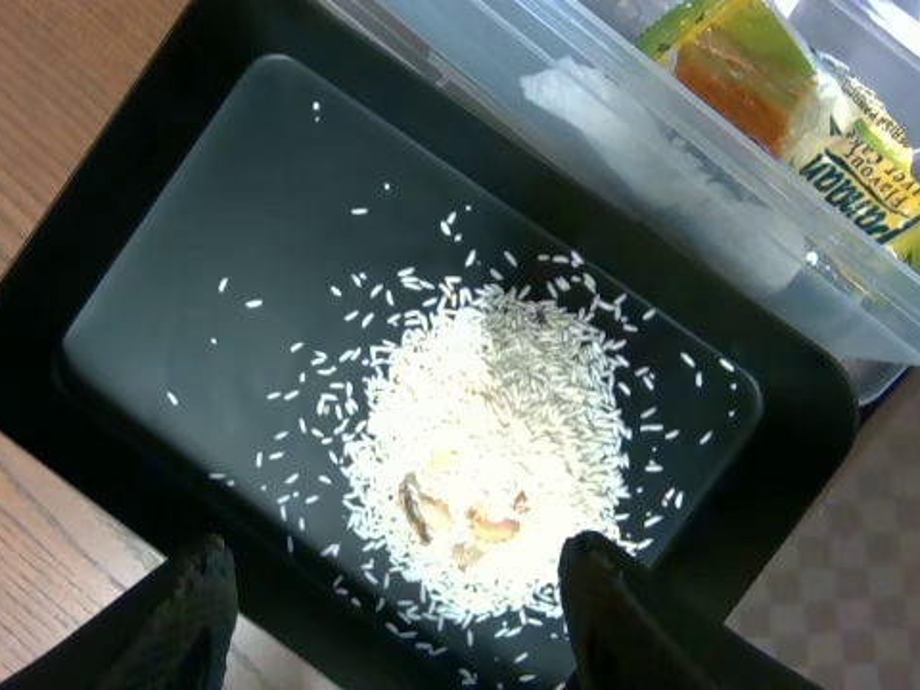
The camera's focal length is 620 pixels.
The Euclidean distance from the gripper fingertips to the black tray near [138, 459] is 19.0 centimetres.
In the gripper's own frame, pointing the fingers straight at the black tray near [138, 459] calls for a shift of 10.3 centimetres to the left and 8.1 centimetres down.
